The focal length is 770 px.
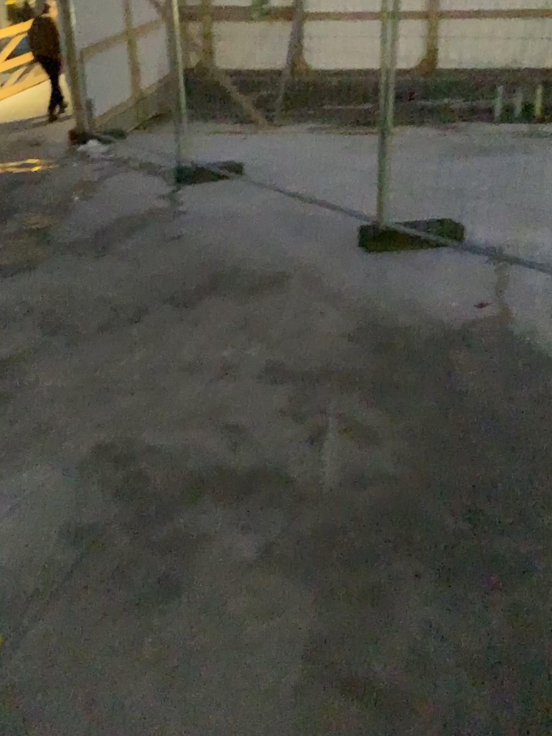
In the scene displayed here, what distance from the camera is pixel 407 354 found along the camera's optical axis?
140 inches

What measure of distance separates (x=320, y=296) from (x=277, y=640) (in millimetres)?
2520

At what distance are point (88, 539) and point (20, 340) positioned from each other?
1694 millimetres

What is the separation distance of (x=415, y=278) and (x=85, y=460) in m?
2.43

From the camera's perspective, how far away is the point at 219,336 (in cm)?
378

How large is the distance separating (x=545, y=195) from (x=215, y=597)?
3059 mm

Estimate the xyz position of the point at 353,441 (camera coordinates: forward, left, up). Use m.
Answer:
(2.88, -0.29, -0.27)

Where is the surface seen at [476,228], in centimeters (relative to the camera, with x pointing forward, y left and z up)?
(472, -124, 87)

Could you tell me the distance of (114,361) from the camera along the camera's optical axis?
3522 mm

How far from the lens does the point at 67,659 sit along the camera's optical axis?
1.95 m

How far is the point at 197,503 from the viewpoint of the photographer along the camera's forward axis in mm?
2532

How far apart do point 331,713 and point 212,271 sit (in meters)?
3.22

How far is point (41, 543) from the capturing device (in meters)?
2.35

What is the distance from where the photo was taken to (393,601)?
2129 mm

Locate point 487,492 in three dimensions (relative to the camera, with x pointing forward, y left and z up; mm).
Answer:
(2581, -703, -412)

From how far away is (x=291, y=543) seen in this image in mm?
2346

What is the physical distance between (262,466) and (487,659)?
40.7 inches

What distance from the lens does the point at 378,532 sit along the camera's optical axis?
2.40 meters
